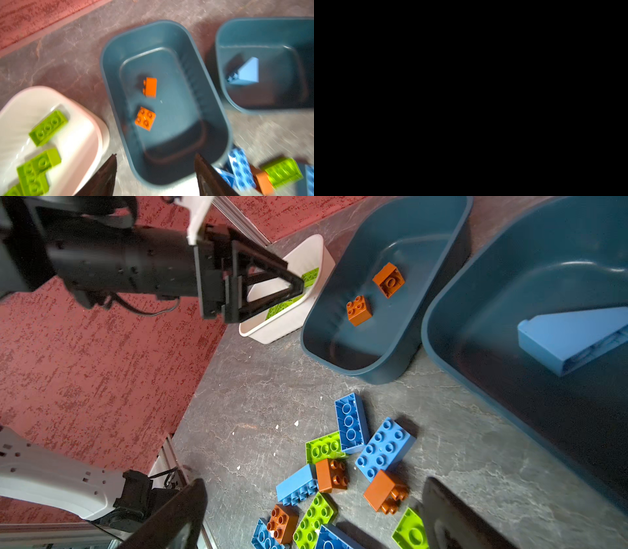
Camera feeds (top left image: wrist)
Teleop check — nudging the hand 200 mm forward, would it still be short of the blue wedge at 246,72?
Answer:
No.
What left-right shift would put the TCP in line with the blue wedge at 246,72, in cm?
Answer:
Right: 18.2 cm.
